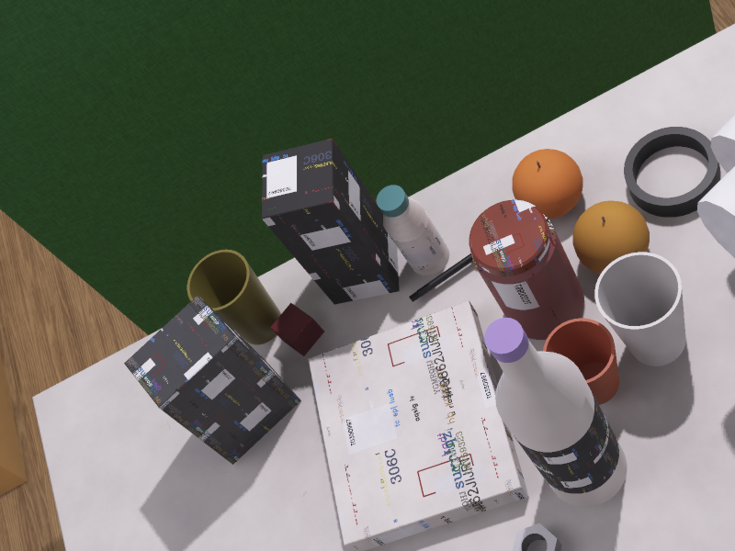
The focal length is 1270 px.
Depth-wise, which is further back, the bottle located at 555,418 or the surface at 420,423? The surface at 420,423
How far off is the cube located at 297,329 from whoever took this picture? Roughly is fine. 1.3 metres
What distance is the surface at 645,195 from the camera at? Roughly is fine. 1.3 metres
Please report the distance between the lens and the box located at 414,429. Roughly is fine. 1.2 metres
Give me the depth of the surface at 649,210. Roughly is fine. 1.3 metres
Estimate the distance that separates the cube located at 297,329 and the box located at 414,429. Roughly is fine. 0.2 metres
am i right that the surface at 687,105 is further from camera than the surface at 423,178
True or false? False
